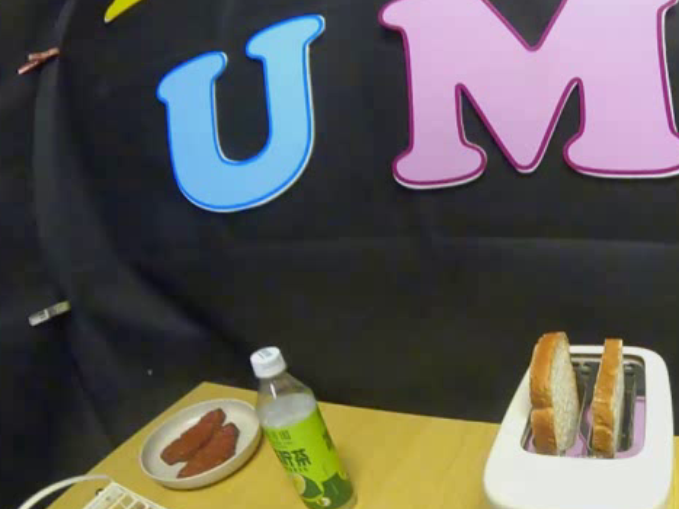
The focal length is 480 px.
How far does the point at (x=240, y=339) sit from the white toaster at pixel (x=580, y=490)?
A. 27.0in
B. 17.5in
A. 27.0in
distance from camera to the green-labelled bottle at pixel (x=304, y=447)?
A. 24.6in
B. 16.3in
C. 37.1in
D. 56.0in
B. 16.3in
what's the real distance the green-labelled bottle at pixel (x=304, y=447) to the point at (x=519, y=499)
A. 9.3in
B. 29.1in
C. 16.5in
D. 51.6in
A. 9.3in
In the actual world, the point at (x=133, y=213) is how far from the point at (x=387, y=275)?
A. 11.3in
B. 21.7in
C. 3.0in
D. 5.9in
B. 21.7in
What's the distance between the point at (x=290, y=362) and the point at (x=271, y=64)?
A. 20.7in
B. 45.1in
A. 20.7in
